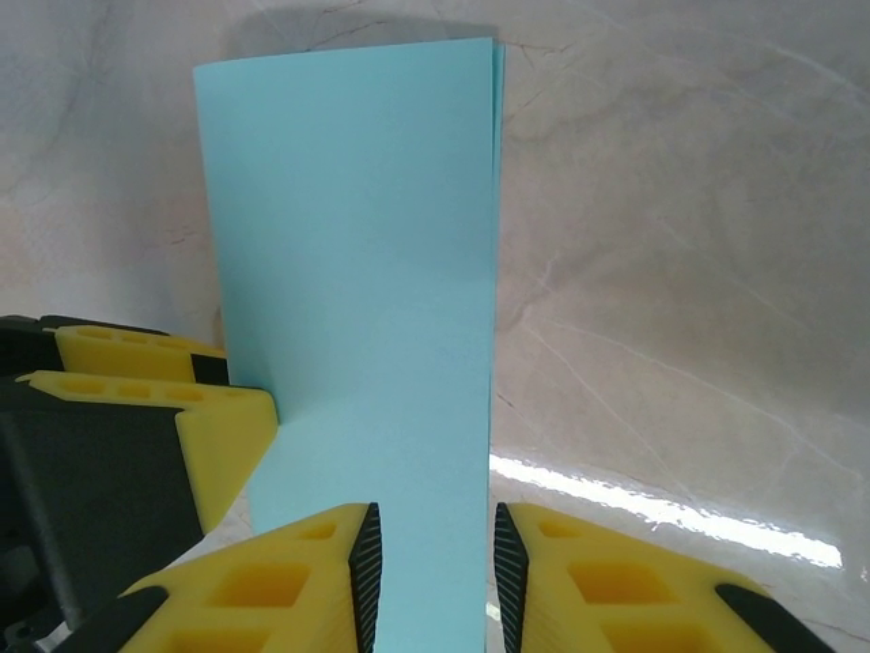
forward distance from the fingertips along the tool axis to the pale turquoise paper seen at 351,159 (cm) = 8.0
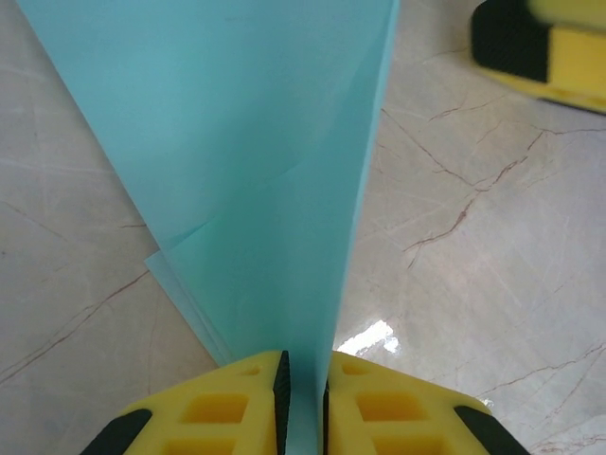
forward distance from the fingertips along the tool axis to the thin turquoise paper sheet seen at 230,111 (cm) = 2.3
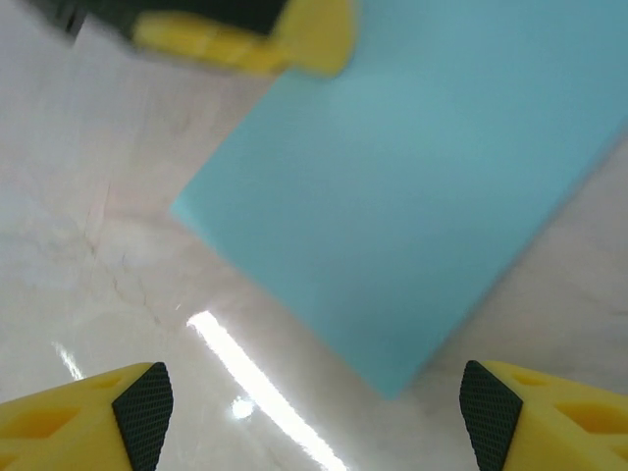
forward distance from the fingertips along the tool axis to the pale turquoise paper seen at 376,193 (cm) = 6.1
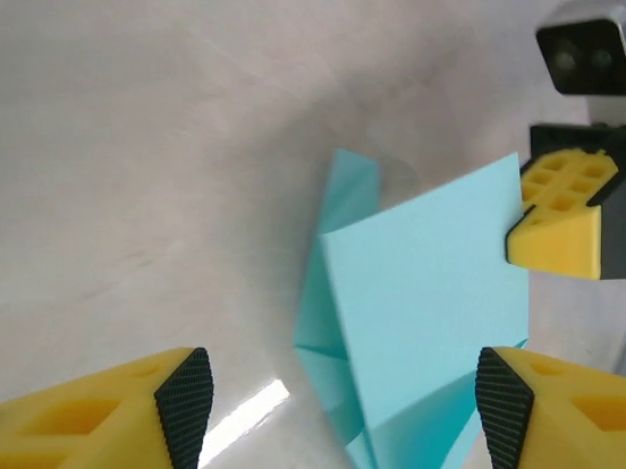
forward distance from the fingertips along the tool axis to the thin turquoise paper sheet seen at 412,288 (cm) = 7.2
